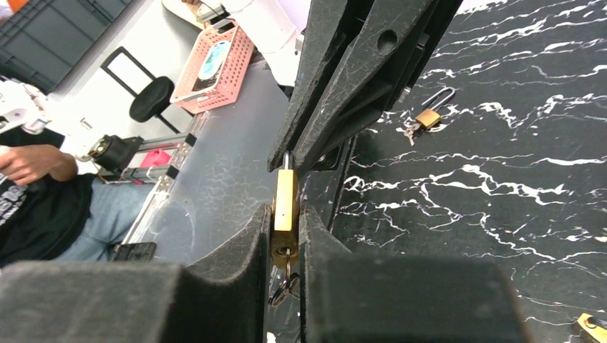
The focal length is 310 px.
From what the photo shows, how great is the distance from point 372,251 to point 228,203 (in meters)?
0.34

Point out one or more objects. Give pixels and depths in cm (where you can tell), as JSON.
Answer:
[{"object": "thin key", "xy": [288, 264]}, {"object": "brass padlock", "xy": [285, 204], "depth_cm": 12.6}]

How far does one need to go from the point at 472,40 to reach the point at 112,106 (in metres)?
2.13

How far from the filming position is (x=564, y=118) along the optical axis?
37.9cm

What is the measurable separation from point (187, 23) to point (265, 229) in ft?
9.16

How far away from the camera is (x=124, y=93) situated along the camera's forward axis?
2050 mm

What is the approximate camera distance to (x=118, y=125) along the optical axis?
201.8cm

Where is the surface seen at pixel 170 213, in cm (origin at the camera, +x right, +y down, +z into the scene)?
(-32.1, 9.3, 74.4)

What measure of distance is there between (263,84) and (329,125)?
0.73 meters

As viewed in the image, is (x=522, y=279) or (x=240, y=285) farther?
(x=522, y=279)

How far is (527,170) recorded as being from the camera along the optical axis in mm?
370

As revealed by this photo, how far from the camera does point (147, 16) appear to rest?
220.0 centimetres

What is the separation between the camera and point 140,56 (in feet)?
7.06

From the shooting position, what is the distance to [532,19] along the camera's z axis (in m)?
0.48

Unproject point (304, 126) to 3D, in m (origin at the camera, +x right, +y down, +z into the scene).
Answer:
(0.000, -0.024, 0.157)

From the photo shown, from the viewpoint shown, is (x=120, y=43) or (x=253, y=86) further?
(x=120, y=43)

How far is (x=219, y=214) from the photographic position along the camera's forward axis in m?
0.64
